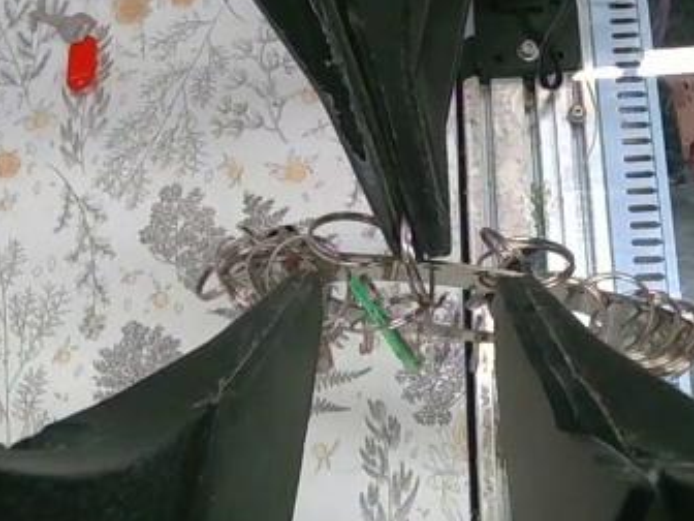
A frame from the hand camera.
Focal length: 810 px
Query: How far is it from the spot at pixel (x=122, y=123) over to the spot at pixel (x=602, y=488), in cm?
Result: 55.3
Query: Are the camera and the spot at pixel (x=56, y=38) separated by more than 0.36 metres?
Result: Yep
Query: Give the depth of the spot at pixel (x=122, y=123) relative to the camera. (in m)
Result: 0.575
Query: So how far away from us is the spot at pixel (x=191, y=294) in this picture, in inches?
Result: 21.3
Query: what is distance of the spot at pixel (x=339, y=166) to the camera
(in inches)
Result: 21.2
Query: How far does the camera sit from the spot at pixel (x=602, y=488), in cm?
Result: 6.3
